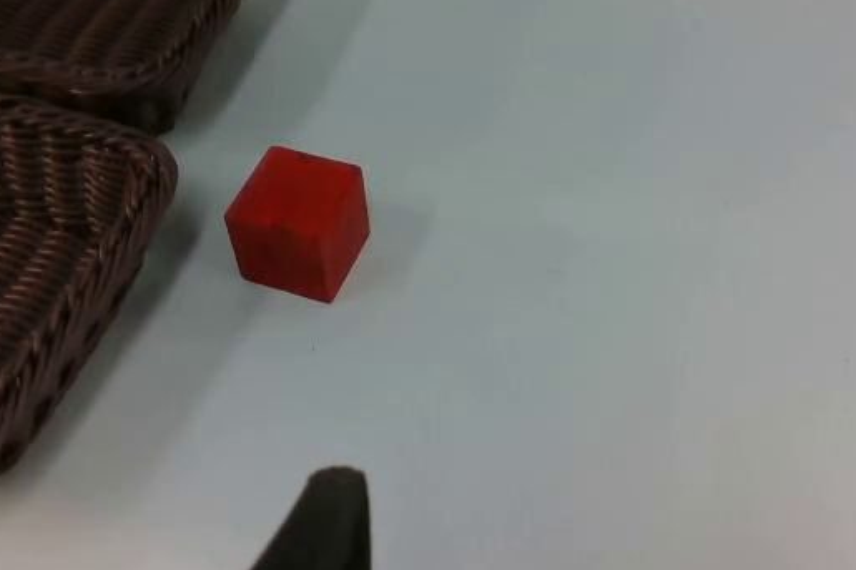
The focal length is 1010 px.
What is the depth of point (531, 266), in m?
0.496
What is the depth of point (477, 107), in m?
0.572
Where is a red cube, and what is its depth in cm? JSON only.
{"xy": [298, 221], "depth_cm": 45.7}
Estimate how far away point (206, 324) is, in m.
0.482
